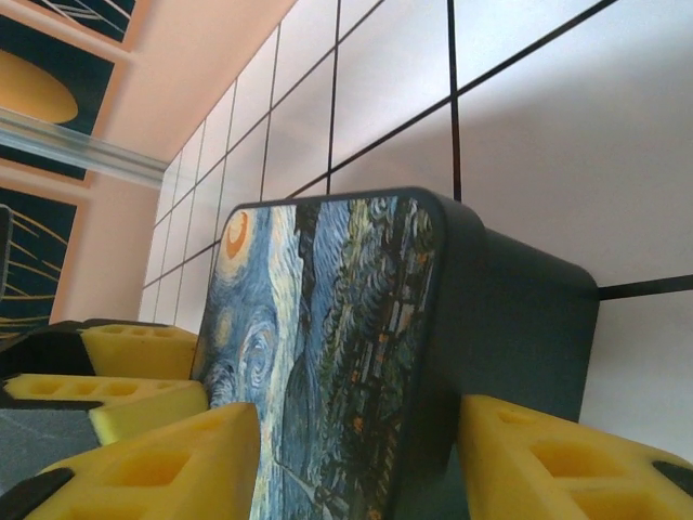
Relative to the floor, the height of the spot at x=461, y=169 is zero centimetres.
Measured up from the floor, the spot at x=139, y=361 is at nine centimetres.
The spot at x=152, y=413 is ten centimetres above the floor.
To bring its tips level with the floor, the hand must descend seven centimetres.
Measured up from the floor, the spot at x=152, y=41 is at eight centimetres.
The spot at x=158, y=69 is seven centimetres above the floor.
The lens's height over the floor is fourteen centimetres.
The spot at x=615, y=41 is zero centimetres above the floor.
